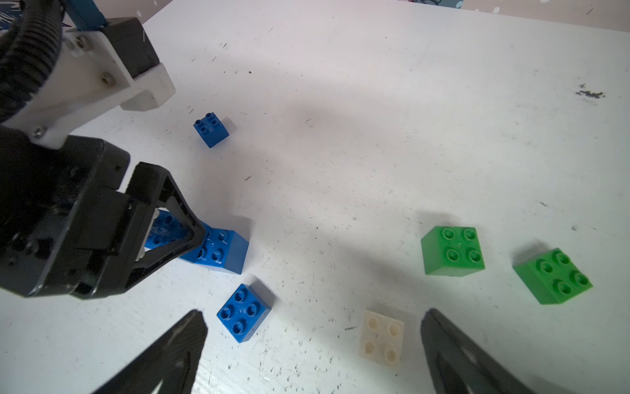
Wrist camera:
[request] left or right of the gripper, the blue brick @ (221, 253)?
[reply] left
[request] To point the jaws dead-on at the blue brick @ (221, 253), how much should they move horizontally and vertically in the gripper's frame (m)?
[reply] left 0.082 metres / down 0.043 metres
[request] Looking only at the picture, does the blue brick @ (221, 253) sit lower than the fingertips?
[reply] no
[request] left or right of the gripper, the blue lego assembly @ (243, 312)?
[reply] left
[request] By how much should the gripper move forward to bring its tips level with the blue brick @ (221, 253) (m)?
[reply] 0.090 metres
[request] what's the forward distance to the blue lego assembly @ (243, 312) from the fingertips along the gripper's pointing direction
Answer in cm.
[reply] 6.6 centimetres
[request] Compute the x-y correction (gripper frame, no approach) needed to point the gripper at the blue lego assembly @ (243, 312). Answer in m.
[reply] left 0.061 metres / down 0.083 metres
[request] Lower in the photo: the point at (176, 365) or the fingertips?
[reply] the point at (176, 365)
